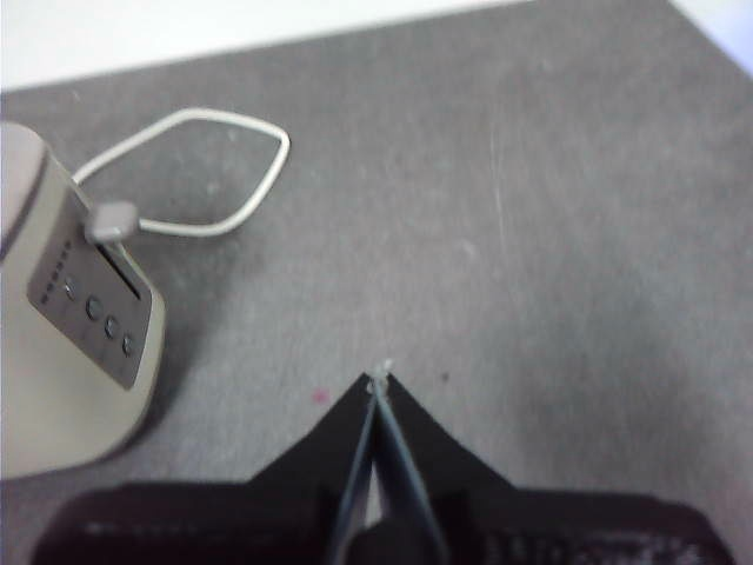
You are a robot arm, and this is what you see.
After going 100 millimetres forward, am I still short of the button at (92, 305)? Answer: Yep
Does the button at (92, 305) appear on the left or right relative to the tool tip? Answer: left
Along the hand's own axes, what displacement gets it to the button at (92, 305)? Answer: Left by 168 millimetres; down by 52 millimetres; forward by 166 millimetres
